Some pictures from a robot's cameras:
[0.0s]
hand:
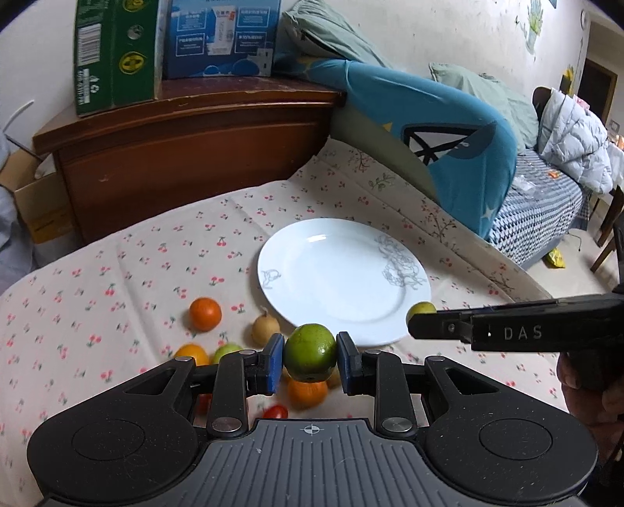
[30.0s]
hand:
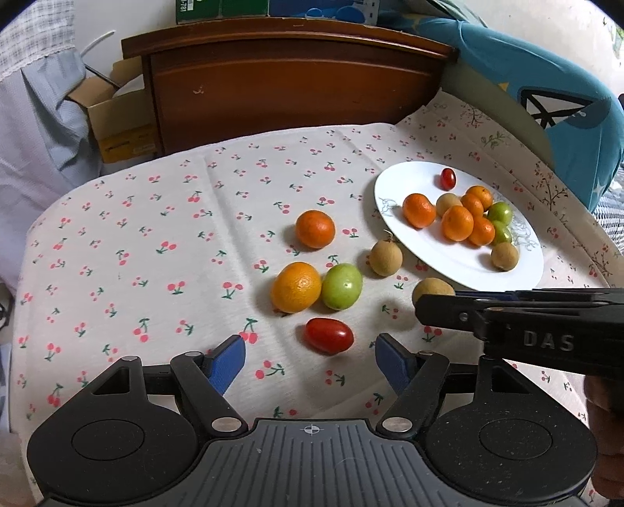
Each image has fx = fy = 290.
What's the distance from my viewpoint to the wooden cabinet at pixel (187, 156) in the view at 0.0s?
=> 0.385m
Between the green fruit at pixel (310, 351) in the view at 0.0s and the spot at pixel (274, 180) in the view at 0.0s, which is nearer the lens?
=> the green fruit at pixel (310, 351) in the view at 0.0s
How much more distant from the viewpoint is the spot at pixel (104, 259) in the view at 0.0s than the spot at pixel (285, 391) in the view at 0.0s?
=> 0.066m
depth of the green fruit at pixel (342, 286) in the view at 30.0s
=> 0.193m
